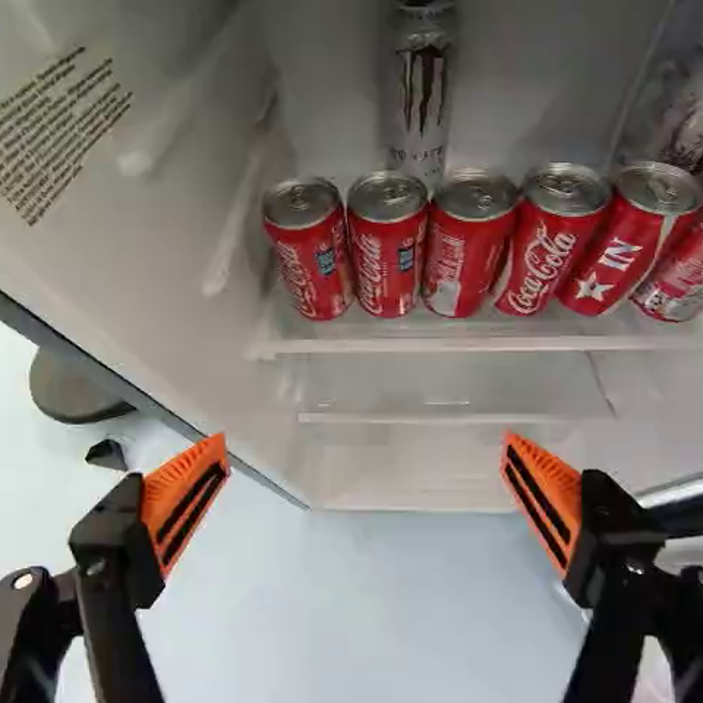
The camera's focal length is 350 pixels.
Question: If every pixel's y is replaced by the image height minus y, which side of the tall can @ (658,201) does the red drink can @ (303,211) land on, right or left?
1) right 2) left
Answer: 2

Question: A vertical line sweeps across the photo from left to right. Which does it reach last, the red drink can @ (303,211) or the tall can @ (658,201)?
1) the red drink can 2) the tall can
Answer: 2

